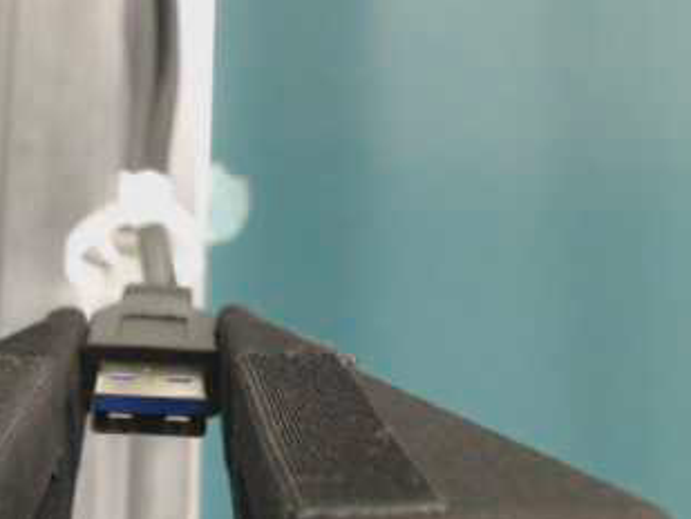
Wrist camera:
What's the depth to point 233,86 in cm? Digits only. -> 32
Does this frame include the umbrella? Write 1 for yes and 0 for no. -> 0
